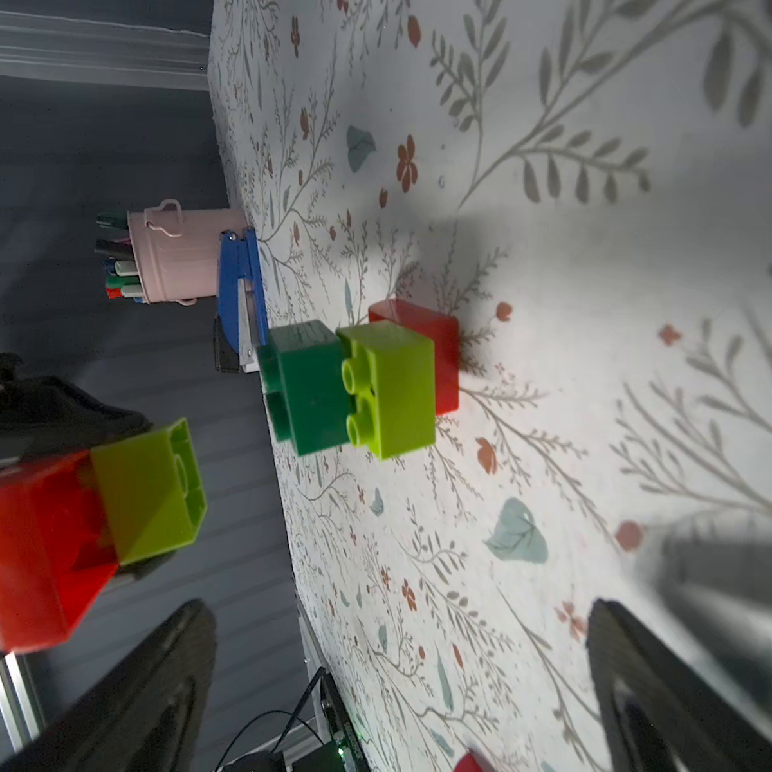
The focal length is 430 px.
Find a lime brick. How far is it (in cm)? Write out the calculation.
Position in the image: (148, 491)
Edges: (134, 436), (171, 551)
Size in pixels = √((171 - 134)² + (551 - 436)²) = 121 px
Actual size ≈ 3.1 cm
Depth = focal length · actual size / size in pixels = 430 · 3.1 / 121 = 11.0 cm
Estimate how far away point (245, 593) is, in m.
0.69
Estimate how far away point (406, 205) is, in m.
0.16
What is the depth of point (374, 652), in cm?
32.8
